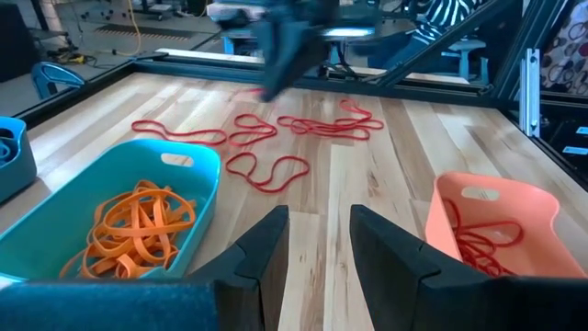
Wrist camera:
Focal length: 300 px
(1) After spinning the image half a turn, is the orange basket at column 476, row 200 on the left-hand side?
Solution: Yes.
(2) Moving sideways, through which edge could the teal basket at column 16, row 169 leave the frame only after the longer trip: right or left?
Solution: Right.
